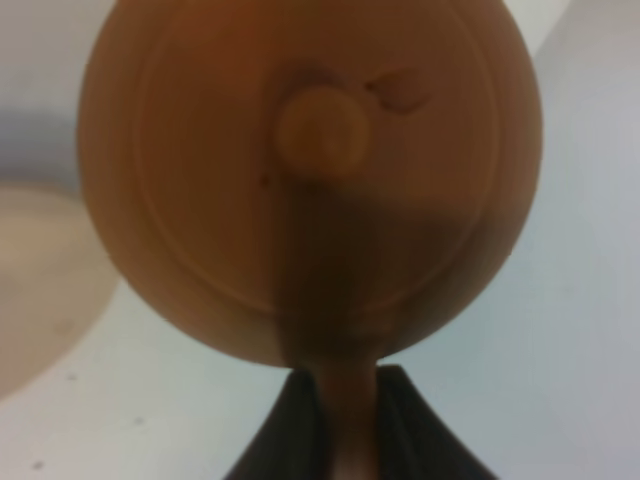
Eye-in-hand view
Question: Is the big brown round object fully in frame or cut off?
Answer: Cut off at the top

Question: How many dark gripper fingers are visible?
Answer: There are two dark gripper fingers.

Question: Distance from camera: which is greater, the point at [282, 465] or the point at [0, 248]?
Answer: The point at [0, 248] is the more distant one.

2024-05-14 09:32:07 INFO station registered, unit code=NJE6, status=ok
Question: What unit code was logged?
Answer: NJE6

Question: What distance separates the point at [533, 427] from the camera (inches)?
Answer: 20.1 inches from the camera.

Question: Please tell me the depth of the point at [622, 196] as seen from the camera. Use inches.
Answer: Somewhere near 17.5 inches.

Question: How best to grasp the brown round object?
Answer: Gently, by its narrow part

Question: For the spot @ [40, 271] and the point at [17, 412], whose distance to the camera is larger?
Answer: Probably the point at [17, 412].

